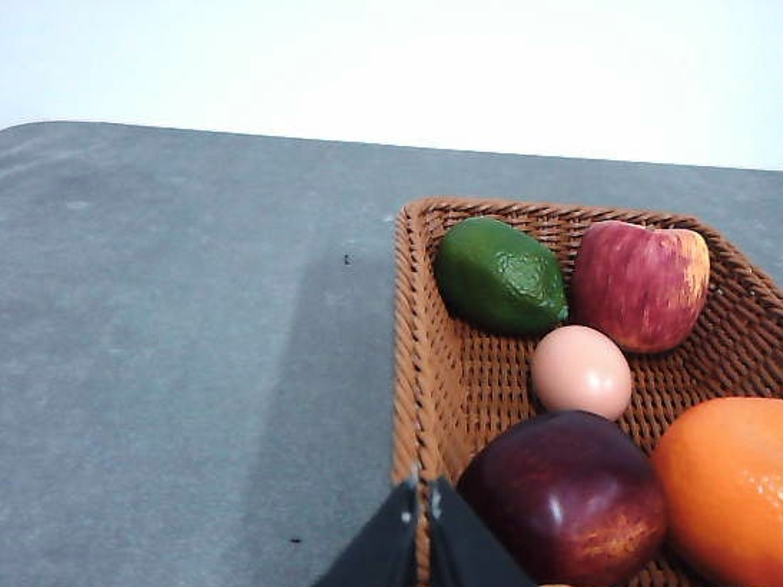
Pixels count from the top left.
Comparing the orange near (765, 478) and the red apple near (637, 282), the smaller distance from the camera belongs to the orange.
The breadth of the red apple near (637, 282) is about 6.7 cm.
